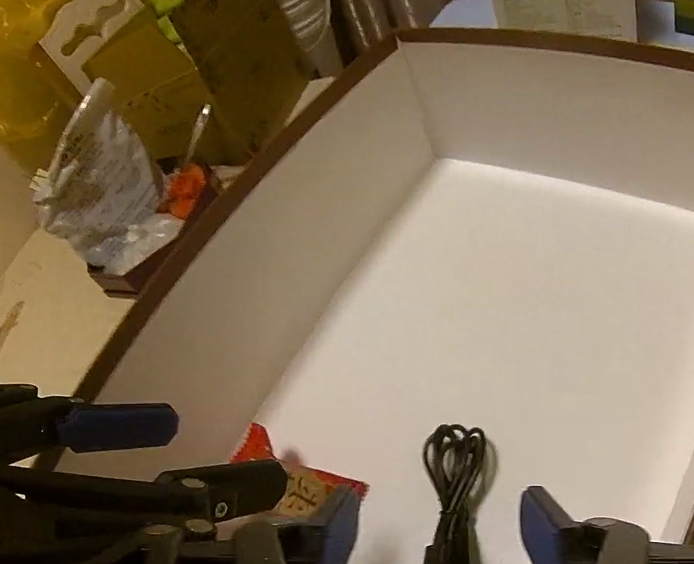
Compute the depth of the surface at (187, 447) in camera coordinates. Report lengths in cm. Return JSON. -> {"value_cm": 28.8}
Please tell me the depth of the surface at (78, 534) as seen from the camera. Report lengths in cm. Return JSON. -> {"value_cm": 10.3}
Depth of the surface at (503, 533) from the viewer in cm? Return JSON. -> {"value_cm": 23.1}
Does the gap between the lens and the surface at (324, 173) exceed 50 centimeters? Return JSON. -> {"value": false}
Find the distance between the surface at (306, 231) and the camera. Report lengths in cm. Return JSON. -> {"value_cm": 33.3}
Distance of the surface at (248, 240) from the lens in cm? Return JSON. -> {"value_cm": 29.8}
